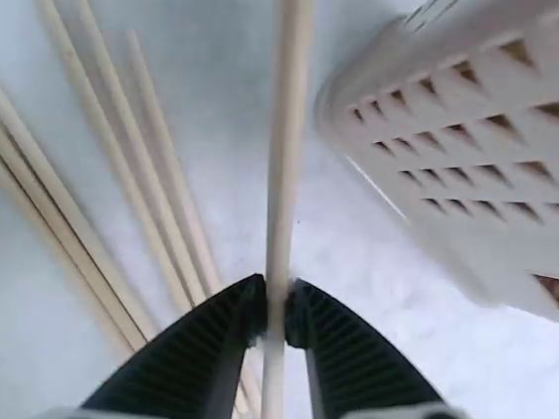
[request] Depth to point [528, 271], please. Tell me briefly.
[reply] The picture puts point [528, 271] at a depth of 17.0 cm.
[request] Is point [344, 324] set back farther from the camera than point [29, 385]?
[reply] no
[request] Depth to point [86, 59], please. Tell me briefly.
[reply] The distance between the lens and point [86, 59] is 17.0 cm.
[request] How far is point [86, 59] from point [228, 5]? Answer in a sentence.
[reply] In the real scene, point [86, 59] and point [228, 5] are separated by 6.0 cm, point to point.
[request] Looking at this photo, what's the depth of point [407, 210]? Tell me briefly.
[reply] Point [407, 210] has a depth from the camera of 21.3 cm.
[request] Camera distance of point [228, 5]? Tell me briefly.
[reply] From the lens, point [228, 5] is about 18.7 cm away.
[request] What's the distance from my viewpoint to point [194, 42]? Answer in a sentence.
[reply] From the viewpoint of this photo, point [194, 42] is 18.3 cm away.
